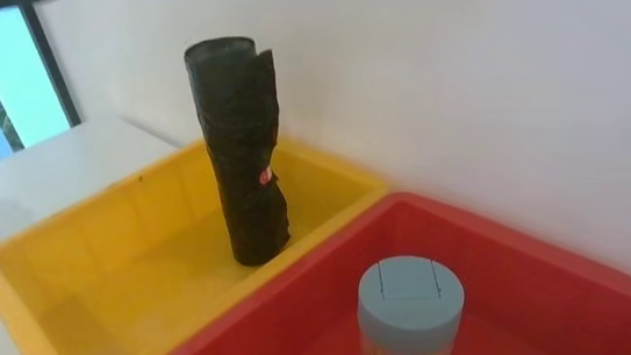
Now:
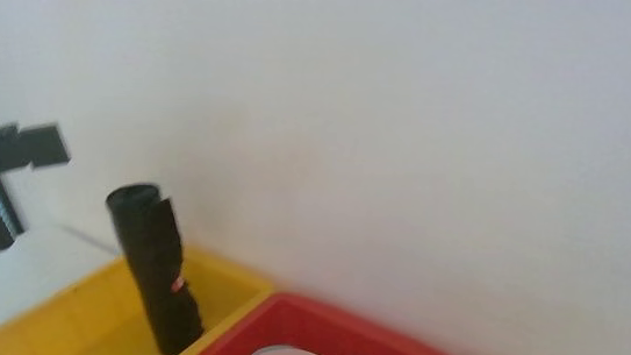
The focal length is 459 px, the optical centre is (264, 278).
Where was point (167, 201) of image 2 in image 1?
[266, 56]
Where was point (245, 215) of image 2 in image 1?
[356, 92]
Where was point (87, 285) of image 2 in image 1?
[154, 175]
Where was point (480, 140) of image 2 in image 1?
out of view
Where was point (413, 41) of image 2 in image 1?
out of view
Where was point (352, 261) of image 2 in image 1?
[508, 153]
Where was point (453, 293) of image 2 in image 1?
out of view
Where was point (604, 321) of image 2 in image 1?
out of view
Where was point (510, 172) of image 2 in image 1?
out of view
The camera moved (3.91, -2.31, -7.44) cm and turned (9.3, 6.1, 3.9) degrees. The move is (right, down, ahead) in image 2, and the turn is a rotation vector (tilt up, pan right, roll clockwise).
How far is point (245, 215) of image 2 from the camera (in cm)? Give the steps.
Match in image 1: (356, 92)
Lens distortion: small
Corrected for the turn = (356, 92) rotated by (-9.3, -6.1, -3.9) degrees = (293, 172)
Shift in x = 293 - 245 = 48 px
Pixels from centre = 293 - 264 = 29 px
Depth = (focal length · move right - pixels from centre · move ahead) / shift = (459 · 3.91 - 29 · (-7.44)) / 48 = (1794.69 - (-215.76)) / 48 = 2010.45 / 48 = 41.9 cm
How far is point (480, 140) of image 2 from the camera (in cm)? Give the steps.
Match in image 1: out of view, so can't triangulate
Depth ≈ 24.2 cm
